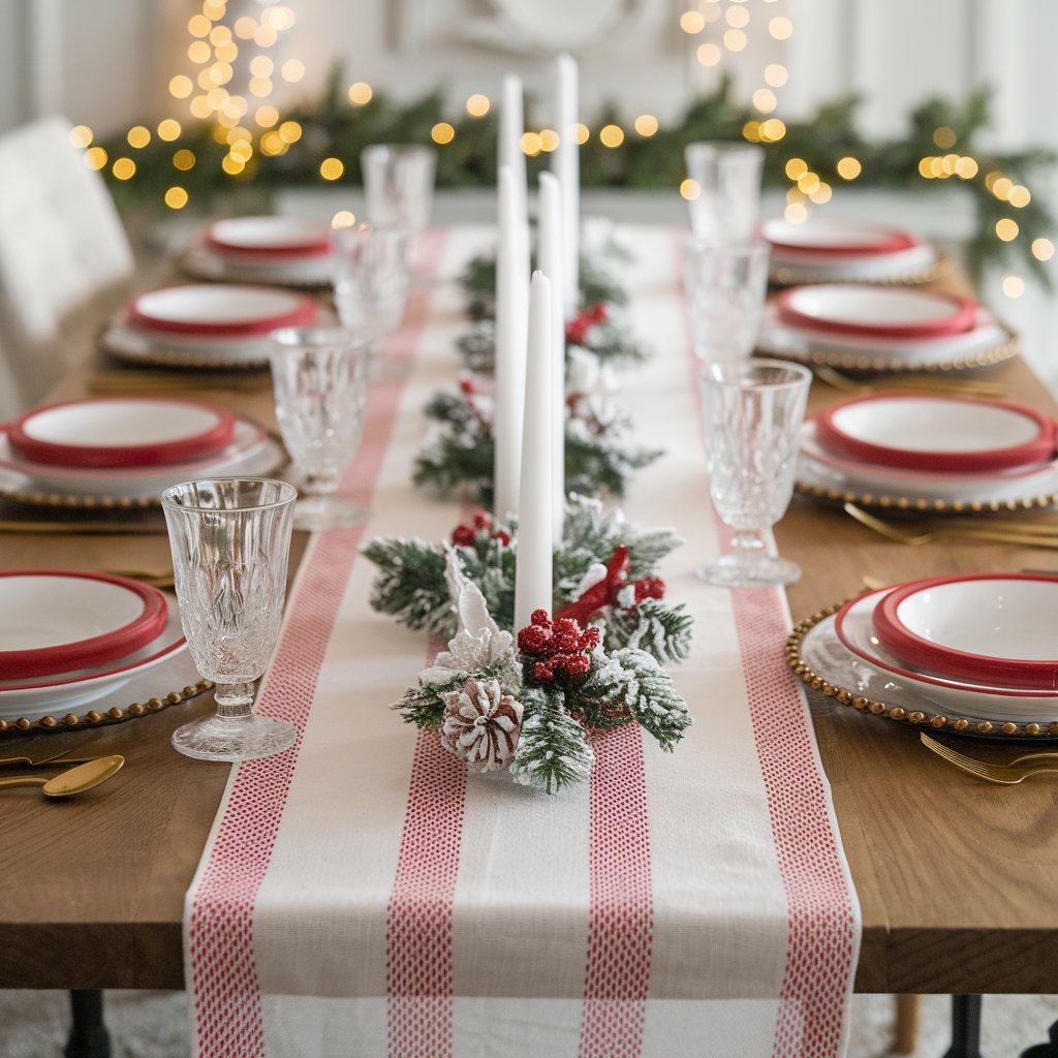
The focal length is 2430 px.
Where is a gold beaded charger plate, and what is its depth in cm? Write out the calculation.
Location: (890, 350)
Edges: (756, 346), (1017, 350)
Size in the image = sqrt((1017 - 756)^2 + (350 - 346)^2) = 261 px
Real size ≈ 28.2 cm
Distance = focal length * real size / size in the image = 2430 * 28.2 / 261 = 262.6 cm
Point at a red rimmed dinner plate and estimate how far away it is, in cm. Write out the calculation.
Location: (122, 433)
Edges: (7, 435), (234, 429)
Size in the image = sqrt((234 - 7)^2 + (435 - 429)^2) = 227 px
Real size ≈ 21.5 cm
Distance = focal length * real size / size in the image = 2430 * 21.5 / 227 = 230.2 cm
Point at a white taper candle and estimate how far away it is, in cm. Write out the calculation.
Location: (559, 335)
Edges: (549, 173), (559, 537)
Size in the image = sqrt((559 - 549)^2 + (537 - 173)^2) = 364 px
Real size ≈ 28.7 cm
Distance = focal length * real size / size in the image = 2430 * 28.7 / 364 = 191.6 cm
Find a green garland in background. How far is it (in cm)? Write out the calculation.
Location: (624, 165)
Edges: (111, 146), (1050, 159)
Size in the image = sqrt((1050 - 111)^2 + (159 - 146)^2) = 939 px
Real size ≈ 169.8 cm
Distance = focal length * real size / size in the image = 2430 * 169.8 / 939 = 439.4 cm
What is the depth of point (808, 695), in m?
1.765
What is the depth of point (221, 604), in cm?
164.6
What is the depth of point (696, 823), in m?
1.598
